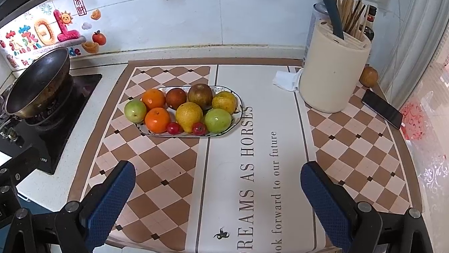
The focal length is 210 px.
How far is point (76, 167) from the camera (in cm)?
43.1
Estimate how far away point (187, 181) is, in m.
0.406
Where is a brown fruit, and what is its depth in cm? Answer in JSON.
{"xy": [177, 96], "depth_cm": 49.3}
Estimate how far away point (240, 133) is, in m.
0.477
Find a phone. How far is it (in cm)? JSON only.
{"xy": [375, 102], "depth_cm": 49.1}
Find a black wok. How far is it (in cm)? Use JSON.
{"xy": [41, 73], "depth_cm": 56.2}
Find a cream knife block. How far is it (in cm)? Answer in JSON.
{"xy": [334, 64], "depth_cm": 39.3}
